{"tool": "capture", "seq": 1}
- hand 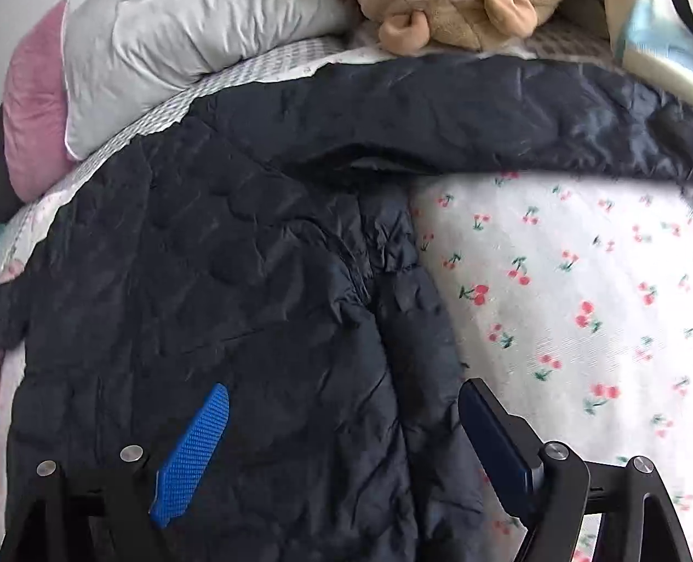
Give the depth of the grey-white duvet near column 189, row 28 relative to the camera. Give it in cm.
52.4
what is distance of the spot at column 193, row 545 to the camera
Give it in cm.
14.6
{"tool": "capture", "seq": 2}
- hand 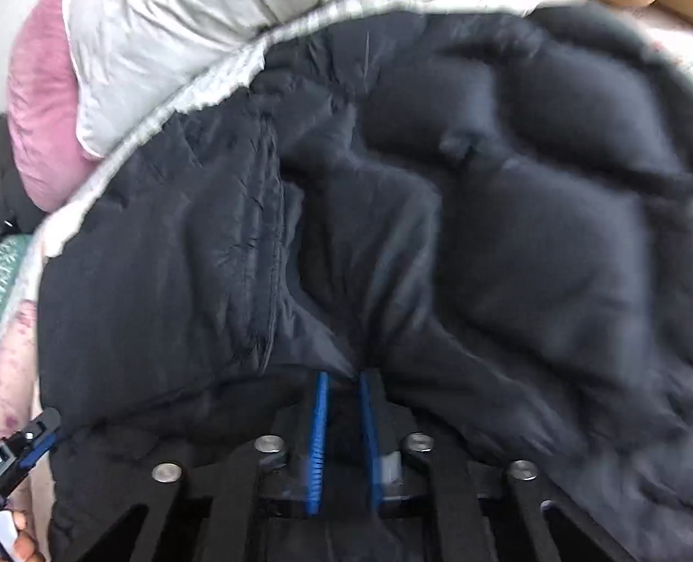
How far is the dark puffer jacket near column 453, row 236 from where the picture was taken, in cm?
12.1
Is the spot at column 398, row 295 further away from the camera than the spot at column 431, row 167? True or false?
false
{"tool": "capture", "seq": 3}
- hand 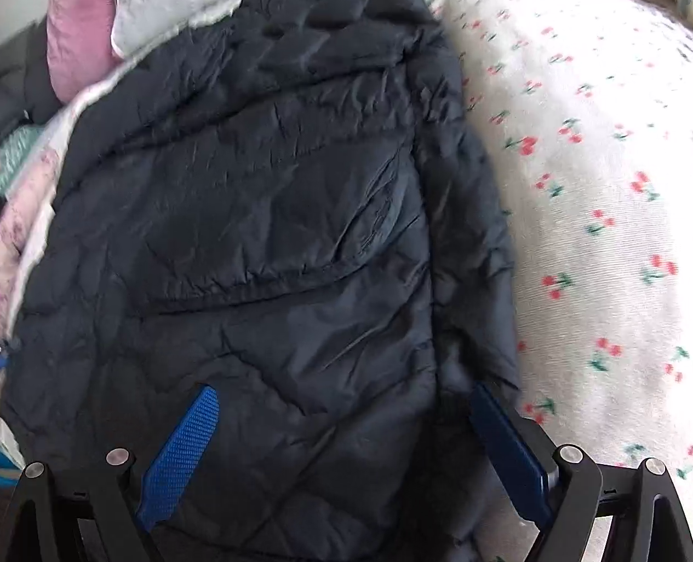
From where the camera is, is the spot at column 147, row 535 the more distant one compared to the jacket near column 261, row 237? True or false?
false
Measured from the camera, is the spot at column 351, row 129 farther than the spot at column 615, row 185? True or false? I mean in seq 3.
true
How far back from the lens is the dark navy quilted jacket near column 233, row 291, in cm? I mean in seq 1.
25.1
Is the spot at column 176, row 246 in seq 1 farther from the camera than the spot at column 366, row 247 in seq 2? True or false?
true
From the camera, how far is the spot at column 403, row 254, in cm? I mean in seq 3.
14.4
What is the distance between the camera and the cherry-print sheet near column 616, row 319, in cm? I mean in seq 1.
15.6
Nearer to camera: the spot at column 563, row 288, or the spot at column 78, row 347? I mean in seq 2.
spot at column 563, row 288
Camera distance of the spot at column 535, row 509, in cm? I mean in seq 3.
6.0
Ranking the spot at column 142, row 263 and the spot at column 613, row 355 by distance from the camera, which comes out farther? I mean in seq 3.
spot at column 142, row 263
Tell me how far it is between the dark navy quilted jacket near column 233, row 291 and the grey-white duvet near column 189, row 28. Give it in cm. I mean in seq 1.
66.6
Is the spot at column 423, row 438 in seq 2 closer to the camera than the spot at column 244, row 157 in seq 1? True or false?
true
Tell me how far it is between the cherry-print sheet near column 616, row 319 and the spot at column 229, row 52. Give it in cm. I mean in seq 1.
80.1
